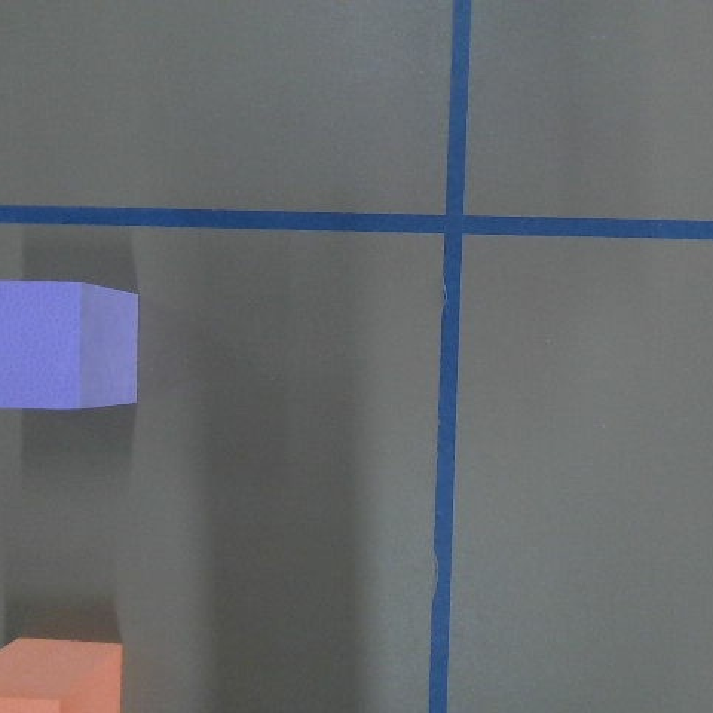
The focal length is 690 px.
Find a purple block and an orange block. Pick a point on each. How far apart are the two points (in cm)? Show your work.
Purple block: pixel (43, 345), depth ≈ 32.4 cm
Orange block: pixel (40, 678), depth ≈ 34.4 cm
Difference in the image plane ≈ 16.8 cm
Depth difference = 34.4 - 32.4 = 2.0 cm
Straight-line distance = √(difference in the image plane² + depth difference²) = √(16.8² + 2.0²) = 16.9 cm
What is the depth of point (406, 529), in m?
0.38
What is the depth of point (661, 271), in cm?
37.6
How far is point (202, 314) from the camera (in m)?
0.38
